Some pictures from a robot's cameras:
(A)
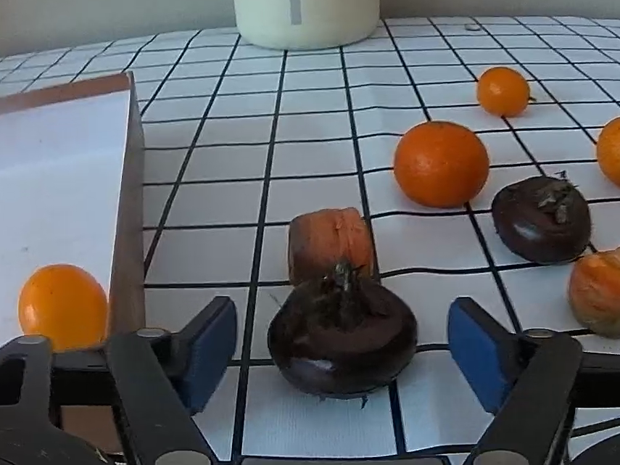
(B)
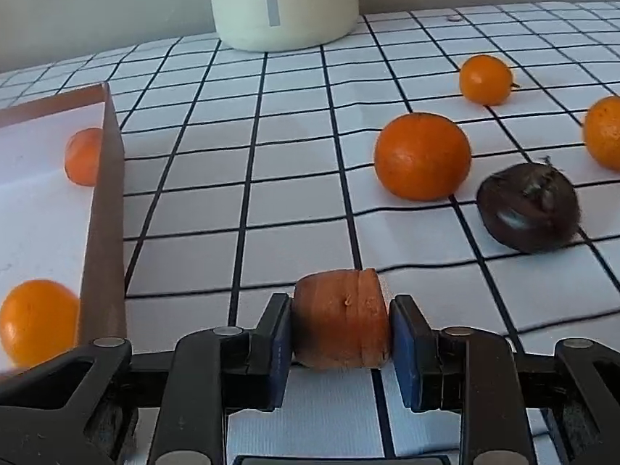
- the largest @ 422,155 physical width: 1.7 inches.
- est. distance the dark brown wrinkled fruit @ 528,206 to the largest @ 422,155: 2.0 inches.
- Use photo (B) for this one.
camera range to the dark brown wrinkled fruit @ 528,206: 7.7 inches.
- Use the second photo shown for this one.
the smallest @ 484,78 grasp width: 1.3 inches.
